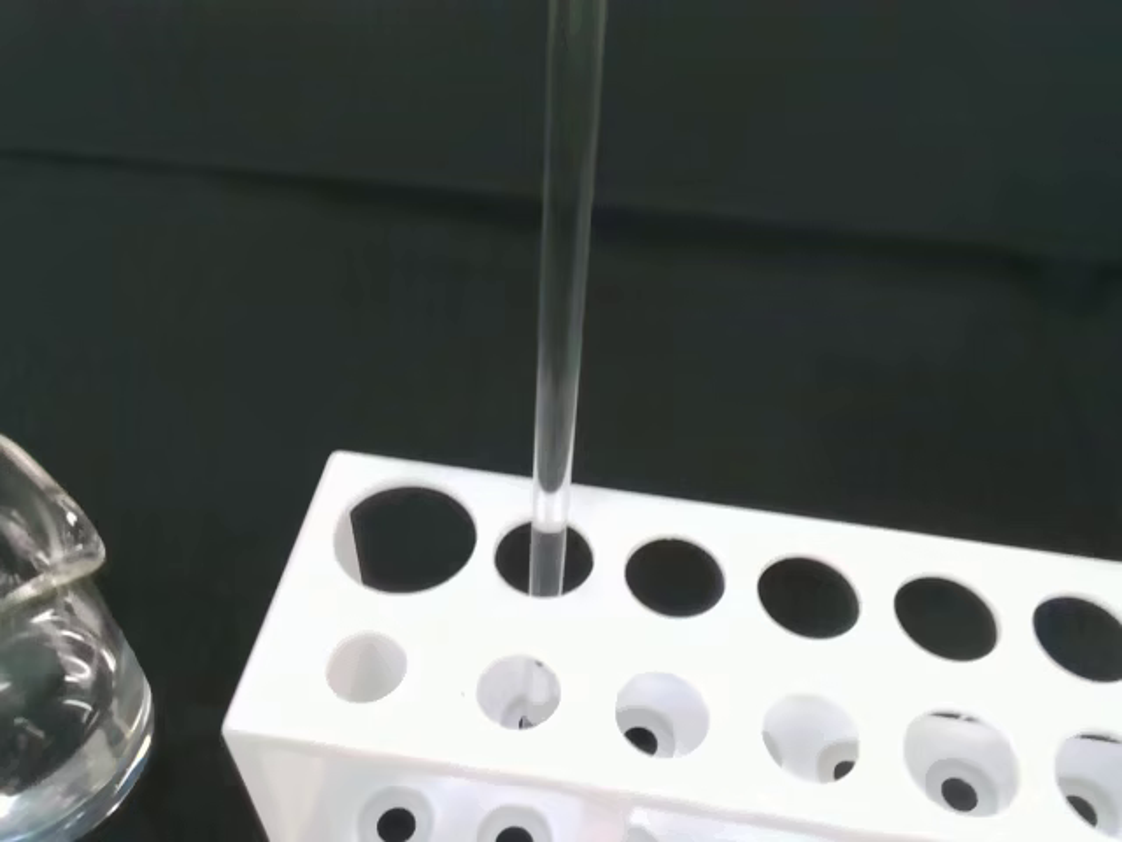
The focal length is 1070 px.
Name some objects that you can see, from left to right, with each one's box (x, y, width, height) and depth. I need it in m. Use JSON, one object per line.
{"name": "clear glass beaker", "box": [0, 437, 153, 405], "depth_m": 0.252}
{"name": "white test tube rack", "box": [224, 453, 898, 389], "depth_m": 0.214}
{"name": "clear glass rod", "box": [529, 0, 78, 596], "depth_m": 0.172}

